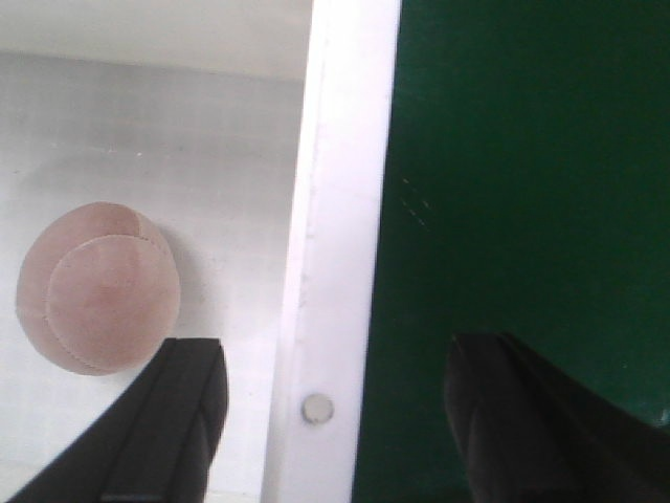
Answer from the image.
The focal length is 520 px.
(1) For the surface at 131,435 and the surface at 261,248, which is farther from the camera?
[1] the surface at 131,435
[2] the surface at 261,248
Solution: 2
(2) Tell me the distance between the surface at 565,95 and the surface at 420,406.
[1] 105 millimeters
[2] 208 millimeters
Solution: 2
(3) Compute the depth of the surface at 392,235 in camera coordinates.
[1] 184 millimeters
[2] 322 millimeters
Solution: 2
